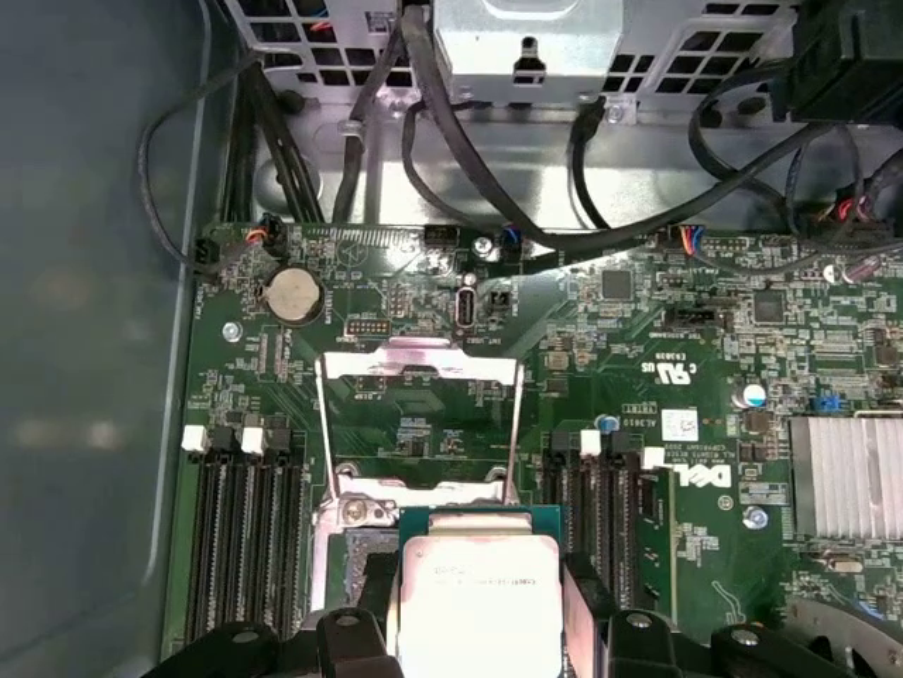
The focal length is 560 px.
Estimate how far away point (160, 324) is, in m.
0.197
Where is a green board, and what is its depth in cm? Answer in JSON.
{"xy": [425, 425], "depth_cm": 20.7}
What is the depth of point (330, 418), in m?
0.206
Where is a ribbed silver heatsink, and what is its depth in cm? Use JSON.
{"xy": [847, 473], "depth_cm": 19.2}
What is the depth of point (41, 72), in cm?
13.8
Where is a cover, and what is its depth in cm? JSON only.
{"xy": [419, 370], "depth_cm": 20.8}
